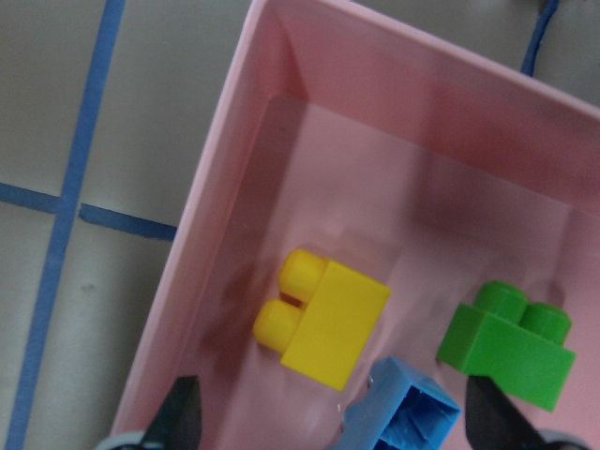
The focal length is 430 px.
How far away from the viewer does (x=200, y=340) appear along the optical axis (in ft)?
0.849

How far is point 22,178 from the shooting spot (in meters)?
0.248

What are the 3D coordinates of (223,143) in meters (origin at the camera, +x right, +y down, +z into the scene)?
(-0.031, -0.032, 0.169)

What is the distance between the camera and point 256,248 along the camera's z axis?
0.261 m

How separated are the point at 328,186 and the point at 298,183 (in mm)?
18

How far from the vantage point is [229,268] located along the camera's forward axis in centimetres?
26.0

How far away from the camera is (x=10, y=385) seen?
0.251m

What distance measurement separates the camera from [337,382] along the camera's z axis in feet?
0.775

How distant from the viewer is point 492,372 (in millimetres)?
246

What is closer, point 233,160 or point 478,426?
point 478,426

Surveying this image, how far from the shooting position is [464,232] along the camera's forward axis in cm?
27.5

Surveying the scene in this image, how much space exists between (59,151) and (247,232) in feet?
0.382

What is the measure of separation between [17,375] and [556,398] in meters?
0.313

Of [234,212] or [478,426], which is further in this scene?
[234,212]

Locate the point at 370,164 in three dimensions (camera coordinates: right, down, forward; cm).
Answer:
(4.2, -3.8, 26.6)

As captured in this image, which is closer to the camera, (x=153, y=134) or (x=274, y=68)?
(x=274, y=68)

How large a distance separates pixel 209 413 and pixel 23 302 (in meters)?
0.126
